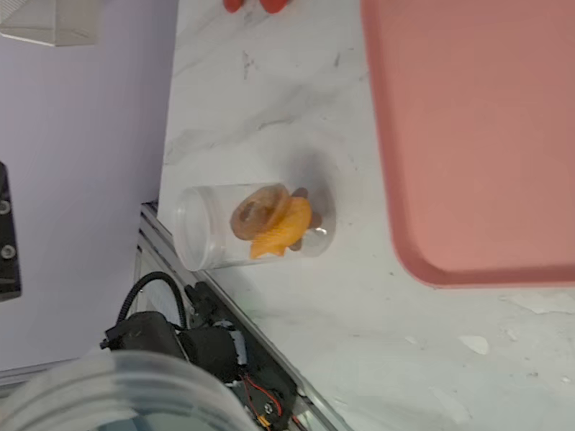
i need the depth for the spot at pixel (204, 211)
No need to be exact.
38 centimetres
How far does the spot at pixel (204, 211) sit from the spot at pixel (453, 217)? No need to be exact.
16 centimetres
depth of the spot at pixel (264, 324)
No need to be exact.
53 centimetres
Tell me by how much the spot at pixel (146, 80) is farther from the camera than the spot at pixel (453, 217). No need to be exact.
34 centimetres
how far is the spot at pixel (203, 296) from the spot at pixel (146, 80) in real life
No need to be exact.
31 centimetres
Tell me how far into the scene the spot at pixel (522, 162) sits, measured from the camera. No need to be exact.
33 centimetres
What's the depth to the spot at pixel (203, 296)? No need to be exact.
61 centimetres
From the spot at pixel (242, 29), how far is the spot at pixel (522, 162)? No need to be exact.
31 centimetres
